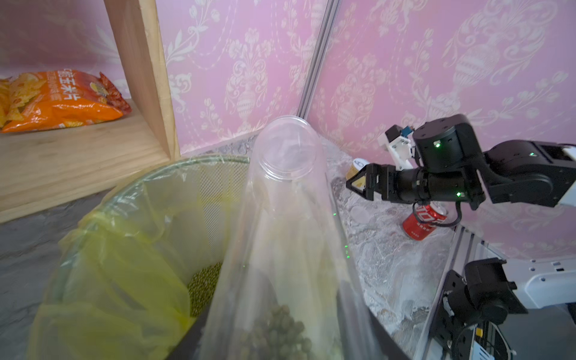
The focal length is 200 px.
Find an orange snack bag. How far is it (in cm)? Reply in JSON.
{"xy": [61, 99], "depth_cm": 28.1}
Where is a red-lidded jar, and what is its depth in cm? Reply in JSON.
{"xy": [430, 213], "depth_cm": 52.7}
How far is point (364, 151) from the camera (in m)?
0.84
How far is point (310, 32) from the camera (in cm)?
73.5
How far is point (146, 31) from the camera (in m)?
0.20
